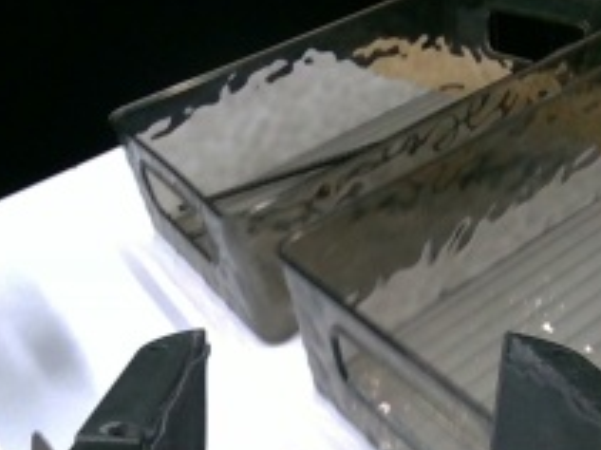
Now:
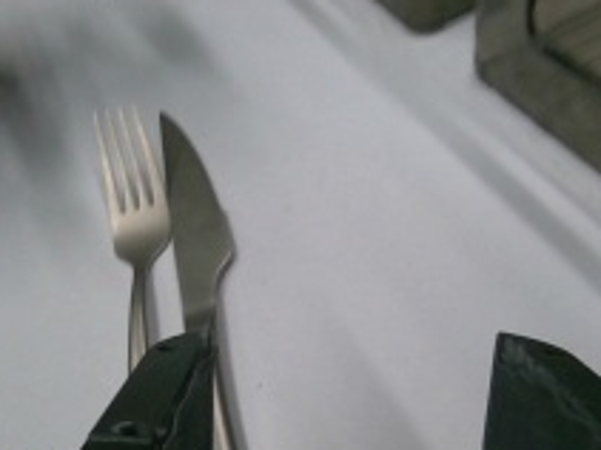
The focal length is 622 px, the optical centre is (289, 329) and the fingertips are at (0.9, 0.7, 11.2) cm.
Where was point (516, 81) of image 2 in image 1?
[344, 402]
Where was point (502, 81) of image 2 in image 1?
[335, 398]
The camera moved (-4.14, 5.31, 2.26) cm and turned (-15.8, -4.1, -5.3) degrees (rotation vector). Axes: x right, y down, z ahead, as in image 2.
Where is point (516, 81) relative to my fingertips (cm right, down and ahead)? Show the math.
Same point in image 1: (344, 402)
Lens distortion: small
With the camera's turn undone = (344, 402) rotated by (15.8, 4.1, 5.3) degrees = (391, 236)
Parallax in y = 236 - 81 = 155 px
Pixels from centre = 236 - 329 = -93 px
Depth = (focal length · move down - pixels from centre · move ahead) / parallax = (622 · 5.31 - (-93) · 2.26) / 155 = (3302.82 - (-210.18)) / 155 = 3513 / 155 = 22.7 cm
Right of the camera = (x - centre x) · depth / focal length = (516 - 289) · 22.7 / 622 = 8.3 cm
Down from the camera = (y - centre y) · depth / focal length = (81 - 329) · 22.7 / 622 = -9.1 cm
From the fingertips = (right, down, depth) - fingertips = (8.3, -9.1, 22.7) - (0.9, 0.7, 11.2) = (7.4, -9.8, 11.5) cm
Would the fingertips close on that exact spot? no
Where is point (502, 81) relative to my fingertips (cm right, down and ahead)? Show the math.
Same point in image 1: (335, 398)
Lens distortion: small
With the camera's turn undone = (335, 398) rotated by (15.8, 4.1, 5.3) degrees = (382, 231)
Parallax in y = 231 - 81 = 150 px
Pixels from centre = 231 - 329 = -98 px
Depth = (focal length · move down - pixels from centre · move ahead) / parallax = (622 · 5.31 - (-98) · 2.26) / 150 = (3302.82 - (-221.48)) / 150 = 3524.3 / 150 = 23.5 cm
Right of the camera = (x - centre x) · depth / focal length = (502 - 289) · 23.5 / 622 = 8.0 cm
Down from the camera = (y - centre y) · depth / focal length = (81 - 329) · 23.5 / 622 = -9.4 cm
From the fingertips = (right, down, depth) - fingertips = (8.0, -9.4, 23.5) - (0.9, 0.7, 11.2) = (7.1, -10.1, 12.3) cm
Would the fingertips close on that exact spot? no
